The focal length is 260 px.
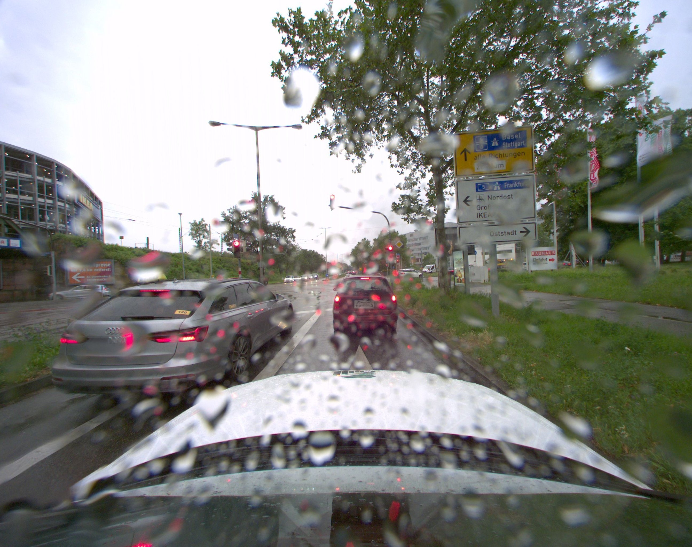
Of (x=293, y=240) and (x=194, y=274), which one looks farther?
(x=293, y=240)

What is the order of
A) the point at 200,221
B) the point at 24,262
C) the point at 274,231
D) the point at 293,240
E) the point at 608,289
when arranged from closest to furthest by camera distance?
the point at 608,289 → the point at 24,262 → the point at 200,221 → the point at 274,231 → the point at 293,240

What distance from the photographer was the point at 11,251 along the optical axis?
83.9 feet

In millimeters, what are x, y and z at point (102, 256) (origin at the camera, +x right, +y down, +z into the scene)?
(-28836, -1825, 30119)

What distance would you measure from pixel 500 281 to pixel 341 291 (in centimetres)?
1852

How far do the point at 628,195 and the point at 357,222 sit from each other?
3562cm

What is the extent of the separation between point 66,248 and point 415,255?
129 ft

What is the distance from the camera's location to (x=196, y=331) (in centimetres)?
306

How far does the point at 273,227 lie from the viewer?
2491 inches

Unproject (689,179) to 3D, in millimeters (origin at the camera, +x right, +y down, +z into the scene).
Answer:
(10252, -2778, 7848)

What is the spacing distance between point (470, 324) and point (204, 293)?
582cm

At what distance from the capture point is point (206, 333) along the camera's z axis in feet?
10.1

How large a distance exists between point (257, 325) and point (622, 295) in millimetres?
12925

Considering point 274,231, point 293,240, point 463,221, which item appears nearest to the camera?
point 463,221

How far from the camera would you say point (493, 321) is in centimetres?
636

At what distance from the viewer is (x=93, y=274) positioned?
96.5 ft

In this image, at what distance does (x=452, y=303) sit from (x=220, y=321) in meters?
7.83

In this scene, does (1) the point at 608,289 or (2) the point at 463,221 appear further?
(1) the point at 608,289

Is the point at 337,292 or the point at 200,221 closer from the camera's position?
the point at 337,292

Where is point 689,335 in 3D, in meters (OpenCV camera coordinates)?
(5.76, 1.07, 4.40)

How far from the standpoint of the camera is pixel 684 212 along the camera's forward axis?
874cm

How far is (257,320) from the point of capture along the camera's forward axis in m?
7.25

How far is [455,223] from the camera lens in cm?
696
